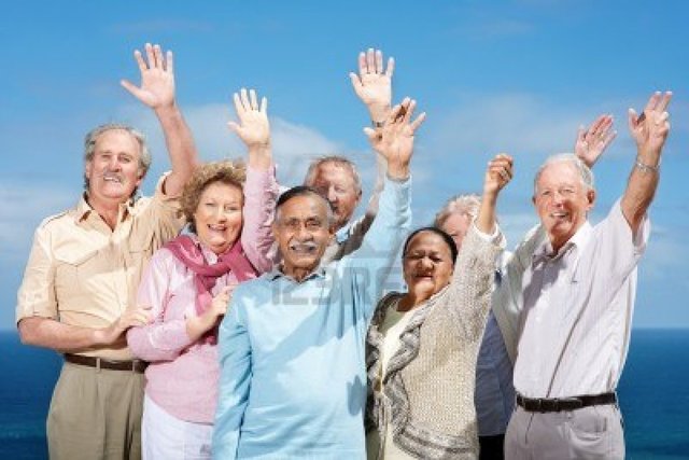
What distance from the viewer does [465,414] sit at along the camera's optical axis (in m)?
5.55

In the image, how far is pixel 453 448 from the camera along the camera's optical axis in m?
5.51

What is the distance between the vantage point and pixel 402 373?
18.4 feet

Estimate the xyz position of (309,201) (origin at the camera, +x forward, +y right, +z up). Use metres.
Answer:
(5.46, -0.18, 0.14)

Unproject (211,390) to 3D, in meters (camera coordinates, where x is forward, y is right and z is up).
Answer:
(5.93, -0.72, -0.87)

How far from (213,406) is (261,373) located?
2.37ft

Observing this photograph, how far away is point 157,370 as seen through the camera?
6.08 metres

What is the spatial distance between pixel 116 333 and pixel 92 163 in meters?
1.17

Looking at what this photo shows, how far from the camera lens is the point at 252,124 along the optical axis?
20.3 ft

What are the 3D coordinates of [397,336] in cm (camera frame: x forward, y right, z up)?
(570, 28, -56)

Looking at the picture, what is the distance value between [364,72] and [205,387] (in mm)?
2167

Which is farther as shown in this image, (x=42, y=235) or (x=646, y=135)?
(x=42, y=235)

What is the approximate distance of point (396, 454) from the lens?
5527mm

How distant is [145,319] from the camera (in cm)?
610

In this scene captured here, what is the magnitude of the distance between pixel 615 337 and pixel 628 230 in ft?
2.02

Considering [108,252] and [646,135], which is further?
[108,252]

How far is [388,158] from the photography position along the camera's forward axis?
5.45m

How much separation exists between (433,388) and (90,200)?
2.64 metres

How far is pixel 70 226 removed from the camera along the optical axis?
6832mm

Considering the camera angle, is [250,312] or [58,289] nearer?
[250,312]

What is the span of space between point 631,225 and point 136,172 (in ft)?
10.0
